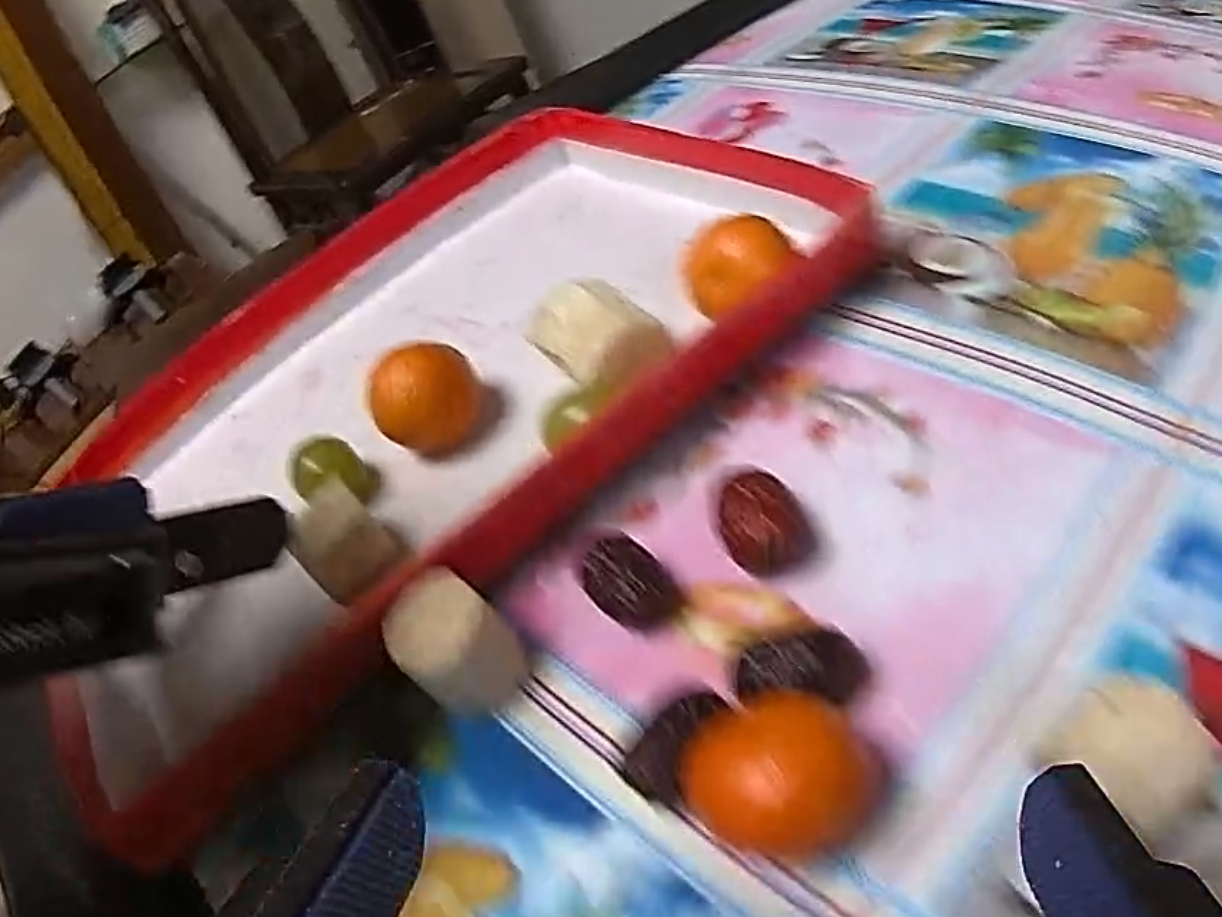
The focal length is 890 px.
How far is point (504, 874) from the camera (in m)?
0.181
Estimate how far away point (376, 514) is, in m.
0.263
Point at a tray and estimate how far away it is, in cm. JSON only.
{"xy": [562, 196], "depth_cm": 37.0}
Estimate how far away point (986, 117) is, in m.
0.335
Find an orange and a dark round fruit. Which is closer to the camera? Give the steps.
Orange: pixel (777, 775), depth ≈ 15.3 cm
Dark round fruit: pixel (625, 579), depth ≈ 20.7 cm
Comparison: 15.3 < 20.7
Closer: orange
